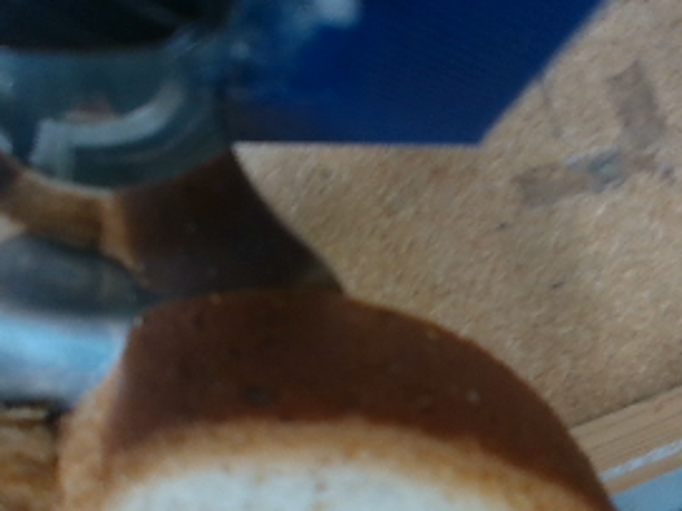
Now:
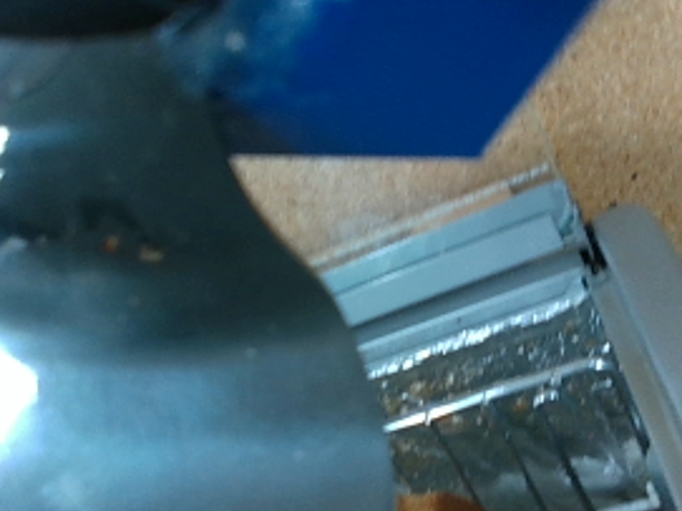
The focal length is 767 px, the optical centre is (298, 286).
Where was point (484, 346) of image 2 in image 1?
out of view
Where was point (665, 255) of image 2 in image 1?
out of view
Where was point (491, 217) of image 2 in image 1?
out of view
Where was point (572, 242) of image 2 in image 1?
out of view
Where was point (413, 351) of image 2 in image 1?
out of view
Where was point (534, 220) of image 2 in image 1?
out of view
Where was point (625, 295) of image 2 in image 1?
out of view
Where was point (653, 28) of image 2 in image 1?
out of view
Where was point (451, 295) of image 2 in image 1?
out of view
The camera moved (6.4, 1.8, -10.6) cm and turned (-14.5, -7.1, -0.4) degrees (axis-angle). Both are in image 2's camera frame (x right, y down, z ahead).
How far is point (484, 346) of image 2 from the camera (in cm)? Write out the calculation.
In image 1: out of view, so can't triangulate
Estimated depth ~ 27.1 cm
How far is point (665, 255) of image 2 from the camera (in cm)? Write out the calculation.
In image 1: out of view, so can't triangulate
Estimated depth ~ 22.8 cm
